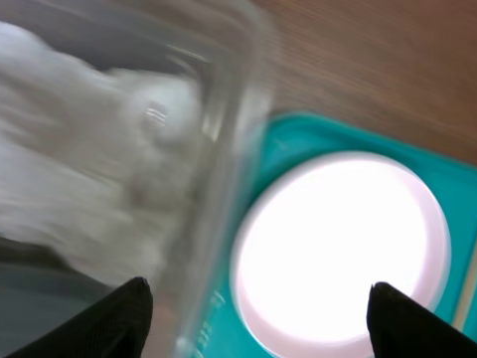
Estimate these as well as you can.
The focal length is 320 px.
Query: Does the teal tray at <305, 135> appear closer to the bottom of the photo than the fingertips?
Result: No.
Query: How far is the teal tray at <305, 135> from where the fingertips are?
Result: About 175 mm.
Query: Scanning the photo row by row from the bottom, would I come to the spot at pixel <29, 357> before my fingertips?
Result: Yes.
